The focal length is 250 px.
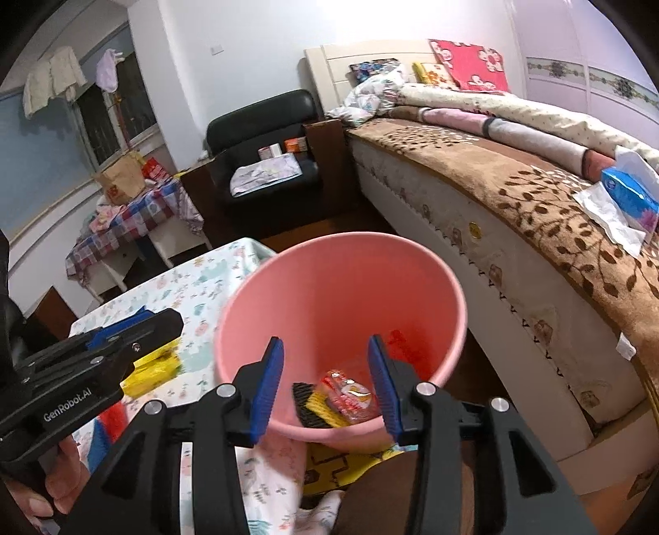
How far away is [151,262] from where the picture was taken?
1.665 m

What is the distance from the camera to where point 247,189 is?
1173mm

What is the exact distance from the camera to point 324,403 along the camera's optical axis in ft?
0.981

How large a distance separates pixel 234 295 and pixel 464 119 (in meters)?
0.836

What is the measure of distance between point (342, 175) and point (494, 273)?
3.335ft

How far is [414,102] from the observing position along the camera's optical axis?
3.005 feet

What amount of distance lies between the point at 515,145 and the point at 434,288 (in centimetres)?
57.5

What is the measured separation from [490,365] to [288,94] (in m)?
1.898

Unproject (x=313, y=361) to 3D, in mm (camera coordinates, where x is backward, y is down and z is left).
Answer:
(-343, 115, 20)

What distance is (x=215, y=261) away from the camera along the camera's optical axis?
383 mm

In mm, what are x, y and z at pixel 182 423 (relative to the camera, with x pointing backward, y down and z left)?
(-59, 44, 44)

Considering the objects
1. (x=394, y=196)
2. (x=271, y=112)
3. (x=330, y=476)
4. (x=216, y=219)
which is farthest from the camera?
(x=271, y=112)

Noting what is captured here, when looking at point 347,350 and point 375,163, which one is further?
point 375,163

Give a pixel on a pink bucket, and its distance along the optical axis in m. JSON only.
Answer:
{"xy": [341, 283], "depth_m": 0.308}

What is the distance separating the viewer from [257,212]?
50.83 inches

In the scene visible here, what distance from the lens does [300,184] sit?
1204 millimetres

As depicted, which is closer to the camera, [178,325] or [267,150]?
[178,325]

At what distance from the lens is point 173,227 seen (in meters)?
1.314

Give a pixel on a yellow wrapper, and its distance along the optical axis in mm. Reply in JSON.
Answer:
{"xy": [350, 397], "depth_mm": 298}
